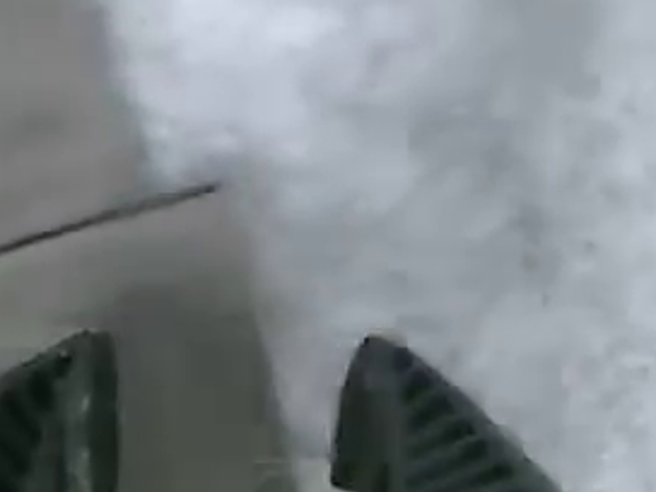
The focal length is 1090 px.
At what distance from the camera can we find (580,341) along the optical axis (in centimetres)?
19.8

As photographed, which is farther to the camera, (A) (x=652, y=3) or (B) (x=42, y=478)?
(A) (x=652, y=3)

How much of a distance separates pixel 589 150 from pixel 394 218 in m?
0.04

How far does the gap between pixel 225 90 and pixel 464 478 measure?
0.07 meters

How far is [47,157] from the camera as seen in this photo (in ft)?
0.45

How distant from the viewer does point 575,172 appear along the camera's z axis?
0.19m

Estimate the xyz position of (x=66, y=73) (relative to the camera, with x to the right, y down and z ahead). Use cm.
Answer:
(-3.4, -2.2, 13.8)

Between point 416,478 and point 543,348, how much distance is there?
0.09 m

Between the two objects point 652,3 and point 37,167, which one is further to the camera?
point 652,3

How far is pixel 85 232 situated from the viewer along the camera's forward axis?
140 mm

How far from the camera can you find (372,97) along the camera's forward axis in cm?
16.8

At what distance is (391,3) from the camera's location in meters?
0.17

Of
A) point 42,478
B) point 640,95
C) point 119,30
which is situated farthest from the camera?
point 640,95

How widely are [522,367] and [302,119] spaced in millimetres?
61

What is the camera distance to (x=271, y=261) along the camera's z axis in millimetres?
168

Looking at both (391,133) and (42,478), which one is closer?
(42,478)

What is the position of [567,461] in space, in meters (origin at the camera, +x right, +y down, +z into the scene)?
(0.041, 0.038, 0.204)

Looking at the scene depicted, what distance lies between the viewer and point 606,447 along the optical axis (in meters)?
0.21

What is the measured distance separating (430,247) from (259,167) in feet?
0.11

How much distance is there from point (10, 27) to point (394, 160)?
65 millimetres

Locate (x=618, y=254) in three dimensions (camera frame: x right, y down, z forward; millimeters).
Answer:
(49, 1, 196)

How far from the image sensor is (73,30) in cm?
14.0

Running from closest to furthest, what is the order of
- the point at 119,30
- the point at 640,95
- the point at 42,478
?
the point at 42,478, the point at 119,30, the point at 640,95
